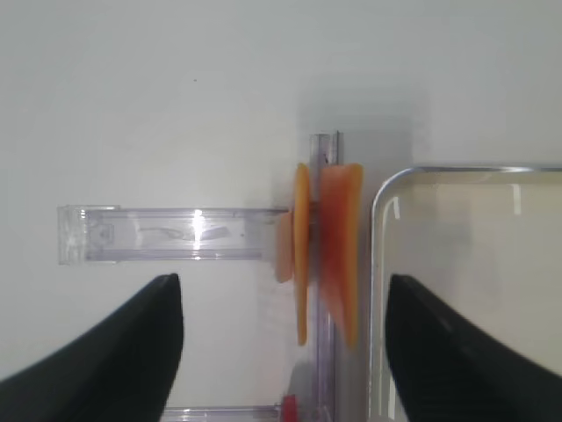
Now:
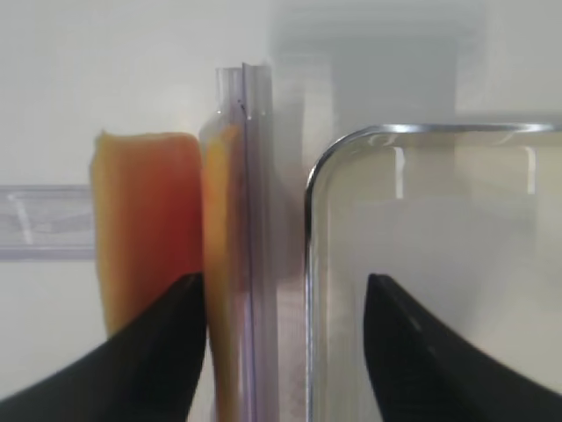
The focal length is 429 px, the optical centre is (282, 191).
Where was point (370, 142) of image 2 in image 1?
[409, 181]
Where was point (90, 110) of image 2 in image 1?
[227, 161]
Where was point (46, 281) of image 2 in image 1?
[185, 280]
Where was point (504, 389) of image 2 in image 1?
on the gripper
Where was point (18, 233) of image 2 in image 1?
[170, 245]
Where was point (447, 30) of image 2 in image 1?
[454, 112]
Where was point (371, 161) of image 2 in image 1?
[410, 193]
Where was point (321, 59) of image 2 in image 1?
[377, 129]
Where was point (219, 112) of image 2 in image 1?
[311, 162]
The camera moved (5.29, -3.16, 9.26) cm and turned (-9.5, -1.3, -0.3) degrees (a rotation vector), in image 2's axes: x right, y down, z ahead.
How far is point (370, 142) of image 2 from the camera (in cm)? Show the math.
In image 1: (409, 181)
Lens distortion: small
Without the rotation = (409, 181) rotated by (9.5, 1.3, 0.3) degrees = (422, 109)
Shift in x = 422 − 370 = 52 px
Pixels from centre = 422 − 282 = 140 px
Depth = (focal length × move right − pixels from centre × move ahead) / shift = (429 × 5.29 − 140 × 9.26) / 52 = (2269.41 − 1296.4) / 52 = 973.01 / 52 = 18.7 cm
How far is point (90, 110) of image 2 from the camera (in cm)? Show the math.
In image 1: (227, 161)
Lens distortion: small
Without the rotation = (227, 161) rotated by (9.5, 1.3, 0.3) degrees = (236, 88)
Shift in x = 236 − 90 = 146 px
Pixels from centre = 236 − 282 = -46 px
Depth = (focal length × move right − pixels from centre × move ahead) / shift = (429 × 5.29 − (-46) × 9.26) / 146 = (2269.41 − (-425.96)) / 146 = 2695.37 / 146 = 18.5 cm
